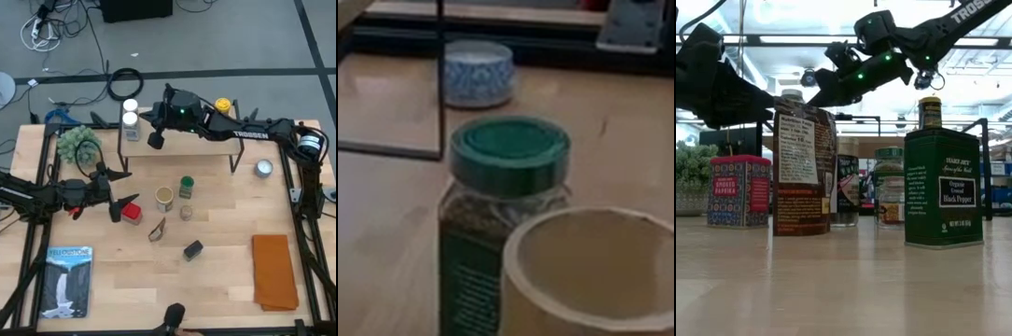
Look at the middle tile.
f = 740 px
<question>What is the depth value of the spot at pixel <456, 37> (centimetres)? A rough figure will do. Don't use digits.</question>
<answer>Seventy-two centimetres.</answer>
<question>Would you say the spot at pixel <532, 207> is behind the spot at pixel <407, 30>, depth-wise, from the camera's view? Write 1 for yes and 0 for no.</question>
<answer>0</answer>
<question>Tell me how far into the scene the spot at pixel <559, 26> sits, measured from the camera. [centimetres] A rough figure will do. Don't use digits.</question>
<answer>Seventy-three centimetres.</answer>
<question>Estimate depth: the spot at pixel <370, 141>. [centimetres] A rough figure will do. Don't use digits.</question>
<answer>Fifty-four centimetres.</answer>
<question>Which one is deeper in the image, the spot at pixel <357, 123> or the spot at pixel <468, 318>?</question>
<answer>The spot at pixel <357, 123>.</answer>
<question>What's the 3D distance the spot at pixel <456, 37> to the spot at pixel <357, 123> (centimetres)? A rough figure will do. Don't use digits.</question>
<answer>Nineteen centimetres.</answer>
